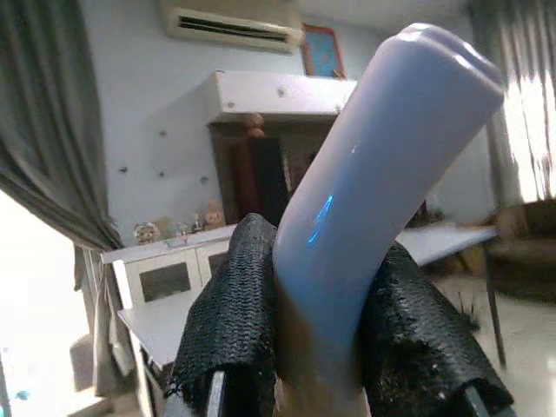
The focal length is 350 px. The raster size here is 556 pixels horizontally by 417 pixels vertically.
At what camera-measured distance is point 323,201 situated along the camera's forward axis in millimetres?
67

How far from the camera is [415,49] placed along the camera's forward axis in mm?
63

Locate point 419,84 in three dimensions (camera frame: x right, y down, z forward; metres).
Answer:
(0.025, -0.021, 0.062)

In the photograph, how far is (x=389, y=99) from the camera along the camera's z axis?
0.210 ft

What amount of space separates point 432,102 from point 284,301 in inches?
1.82

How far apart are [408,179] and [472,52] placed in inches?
1.02

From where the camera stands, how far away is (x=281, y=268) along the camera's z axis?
0.234 ft

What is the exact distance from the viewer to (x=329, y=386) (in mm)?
72

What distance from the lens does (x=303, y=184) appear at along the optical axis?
0.074 metres

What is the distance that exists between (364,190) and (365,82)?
2.2cm

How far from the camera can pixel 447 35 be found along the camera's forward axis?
0.065 meters

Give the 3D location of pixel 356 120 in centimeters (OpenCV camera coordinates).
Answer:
(1.5, -1.6, 6.7)

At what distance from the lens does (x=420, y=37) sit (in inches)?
2.49

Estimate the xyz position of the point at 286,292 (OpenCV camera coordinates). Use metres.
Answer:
(0.002, 0.018, 0.070)

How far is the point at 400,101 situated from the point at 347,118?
0.036ft

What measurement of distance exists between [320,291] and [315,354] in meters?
0.014

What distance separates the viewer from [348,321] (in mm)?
68

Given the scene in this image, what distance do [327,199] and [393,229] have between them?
0.045ft
